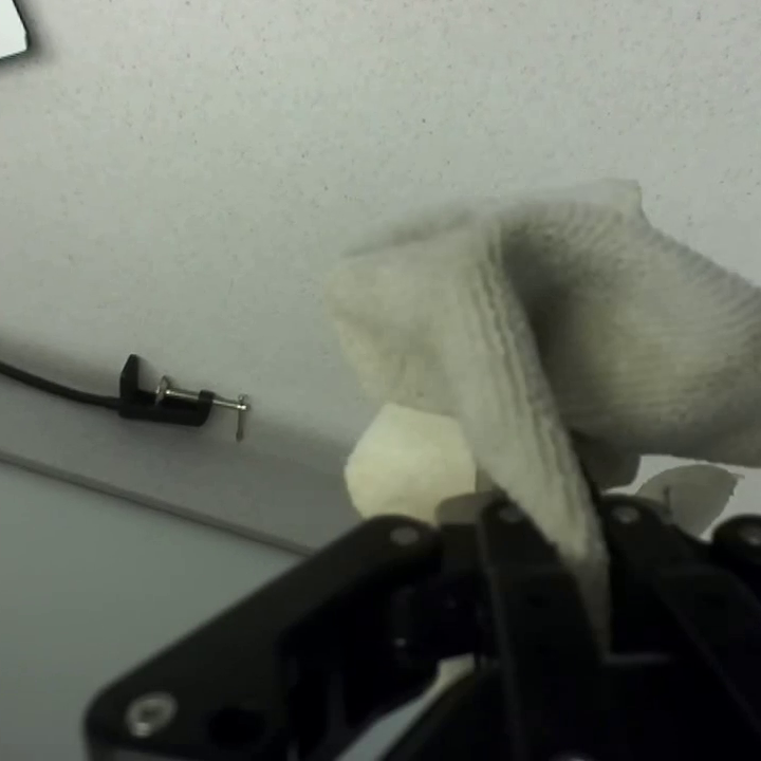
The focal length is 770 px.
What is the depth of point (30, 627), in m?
0.581
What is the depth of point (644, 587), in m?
0.104
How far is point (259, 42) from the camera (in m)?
0.550
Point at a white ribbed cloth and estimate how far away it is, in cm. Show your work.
Location: (694, 382)
Opposite edges: (507, 491), (705, 258)
Size in the image = sqrt((705 - 507)**2 + (491 - 258)**2) = 306 px
Physical size ~ 5.4 cm
Depth = focal length * physical size / size in the image = 770 * 5.4 / 306 = 13.6 cm
